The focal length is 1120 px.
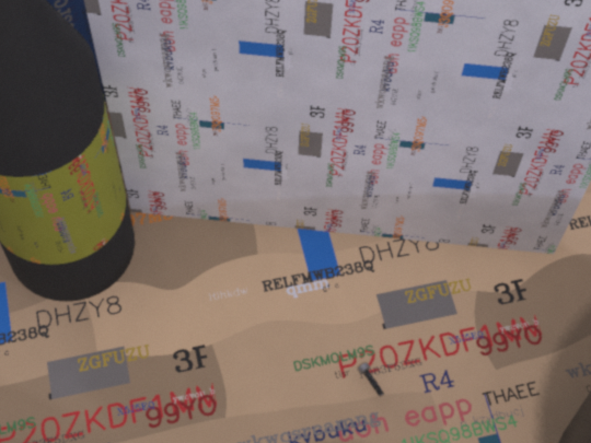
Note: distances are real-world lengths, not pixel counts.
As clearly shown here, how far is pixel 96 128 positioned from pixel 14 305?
0.131 meters

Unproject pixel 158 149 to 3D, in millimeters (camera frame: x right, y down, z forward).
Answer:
(-60, -32, 492)

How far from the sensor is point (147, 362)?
51.2cm

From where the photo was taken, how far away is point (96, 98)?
1.384ft

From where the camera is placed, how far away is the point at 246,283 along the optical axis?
1.743 feet

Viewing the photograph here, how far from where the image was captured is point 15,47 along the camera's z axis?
378mm

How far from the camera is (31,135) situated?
1.319 ft

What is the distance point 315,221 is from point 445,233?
6.3 centimetres

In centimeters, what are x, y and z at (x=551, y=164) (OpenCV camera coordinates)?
(10.8, -2.4, 47.0)

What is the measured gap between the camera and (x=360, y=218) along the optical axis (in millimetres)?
529

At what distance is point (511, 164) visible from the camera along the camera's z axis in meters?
0.473

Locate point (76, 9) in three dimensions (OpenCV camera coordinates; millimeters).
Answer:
(-98, -95, 501)

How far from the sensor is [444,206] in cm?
51.1

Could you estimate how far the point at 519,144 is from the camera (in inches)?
18.09
